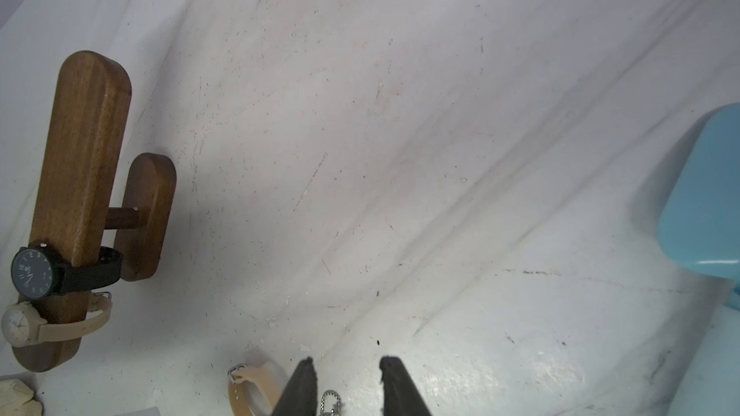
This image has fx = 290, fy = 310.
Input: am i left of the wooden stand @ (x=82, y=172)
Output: no
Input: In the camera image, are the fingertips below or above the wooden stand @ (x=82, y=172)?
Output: below
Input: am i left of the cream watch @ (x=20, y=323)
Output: no
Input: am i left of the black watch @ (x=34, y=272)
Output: no
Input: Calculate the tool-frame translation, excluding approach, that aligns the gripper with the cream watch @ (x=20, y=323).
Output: 0.265 m left, 0.094 m down
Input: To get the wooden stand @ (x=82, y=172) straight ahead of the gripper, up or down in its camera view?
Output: up
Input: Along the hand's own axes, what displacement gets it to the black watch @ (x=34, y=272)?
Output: 0.253 m left, 0.058 m down, 0.122 m forward
